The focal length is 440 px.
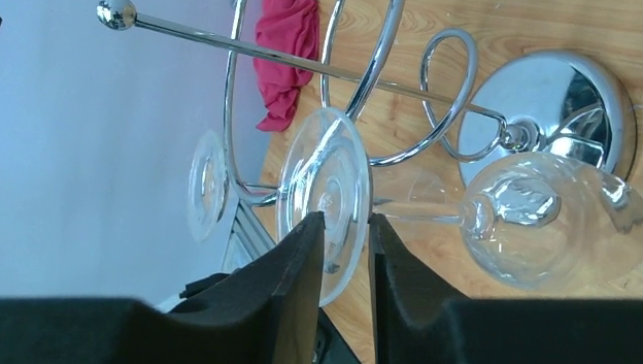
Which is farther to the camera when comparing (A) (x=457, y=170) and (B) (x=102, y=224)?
(B) (x=102, y=224)

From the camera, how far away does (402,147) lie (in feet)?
1.601

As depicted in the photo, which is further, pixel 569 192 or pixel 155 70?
pixel 155 70

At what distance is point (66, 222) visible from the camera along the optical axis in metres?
0.785

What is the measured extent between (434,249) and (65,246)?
65.9 cm

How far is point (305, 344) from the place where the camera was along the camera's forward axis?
0.104 metres

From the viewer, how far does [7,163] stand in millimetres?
712

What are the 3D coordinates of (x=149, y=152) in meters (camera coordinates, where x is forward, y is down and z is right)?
(0.794, -0.053, -0.293)

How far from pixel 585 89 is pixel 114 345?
33.5cm

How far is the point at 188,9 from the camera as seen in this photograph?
0.727 metres

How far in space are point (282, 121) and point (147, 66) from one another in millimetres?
233

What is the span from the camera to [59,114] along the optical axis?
0.714 meters

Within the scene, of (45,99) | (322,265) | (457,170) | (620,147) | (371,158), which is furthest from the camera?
(45,99)

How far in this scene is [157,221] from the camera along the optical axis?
85.2cm

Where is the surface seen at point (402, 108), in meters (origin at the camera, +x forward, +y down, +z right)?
(0.494, -0.083, 0.093)

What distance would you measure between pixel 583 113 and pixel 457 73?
0.513ft

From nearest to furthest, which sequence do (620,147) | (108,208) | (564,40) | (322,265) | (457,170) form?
1. (322,265)
2. (620,147)
3. (564,40)
4. (457,170)
5. (108,208)

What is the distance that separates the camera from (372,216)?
0.448ft

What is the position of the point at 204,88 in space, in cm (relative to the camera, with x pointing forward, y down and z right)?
(78.9, -16.4, -20.1)

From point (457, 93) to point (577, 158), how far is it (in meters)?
0.156

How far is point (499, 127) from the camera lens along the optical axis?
349 millimetres

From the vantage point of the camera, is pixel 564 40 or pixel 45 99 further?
pixel 45 99
